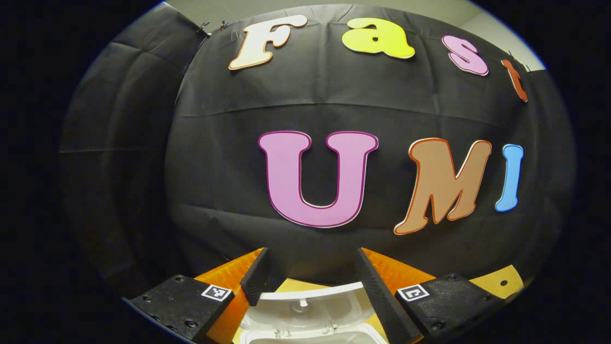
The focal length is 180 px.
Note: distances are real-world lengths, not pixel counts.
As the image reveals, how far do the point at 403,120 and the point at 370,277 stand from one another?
0.408m

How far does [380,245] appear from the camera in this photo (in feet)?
1.411

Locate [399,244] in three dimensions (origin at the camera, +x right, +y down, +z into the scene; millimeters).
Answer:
(275, 248, 417)

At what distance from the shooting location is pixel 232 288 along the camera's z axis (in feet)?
0.252

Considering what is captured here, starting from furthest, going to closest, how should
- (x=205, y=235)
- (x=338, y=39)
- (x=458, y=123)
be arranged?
(x=205, y=235) → (x=338, y=39) → (x=458, y=123)

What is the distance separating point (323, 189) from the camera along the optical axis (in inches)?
17.46

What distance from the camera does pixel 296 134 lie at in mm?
436

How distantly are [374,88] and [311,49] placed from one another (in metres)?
0.240

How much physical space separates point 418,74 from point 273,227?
2.191 feet

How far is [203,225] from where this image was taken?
1.724ft

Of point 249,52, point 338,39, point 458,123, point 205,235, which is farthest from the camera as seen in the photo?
point 205,235

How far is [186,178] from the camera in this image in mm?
512

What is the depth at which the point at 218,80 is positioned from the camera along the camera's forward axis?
18.49 inches

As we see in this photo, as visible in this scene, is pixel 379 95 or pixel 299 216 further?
pixel 299 216

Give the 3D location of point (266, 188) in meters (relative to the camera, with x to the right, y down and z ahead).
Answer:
(-0.112, 0.053, 0.482)

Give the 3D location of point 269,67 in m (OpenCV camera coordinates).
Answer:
(-0.117, -0.359, 0.431)

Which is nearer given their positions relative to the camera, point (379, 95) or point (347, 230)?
point (379, 95)

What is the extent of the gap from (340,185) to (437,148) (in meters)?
0.272

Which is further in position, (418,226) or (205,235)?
(205,235)

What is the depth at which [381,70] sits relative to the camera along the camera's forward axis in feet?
1.192

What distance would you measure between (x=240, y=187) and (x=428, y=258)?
67.0cm

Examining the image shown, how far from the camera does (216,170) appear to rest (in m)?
0.499

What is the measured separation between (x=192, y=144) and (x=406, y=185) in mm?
671
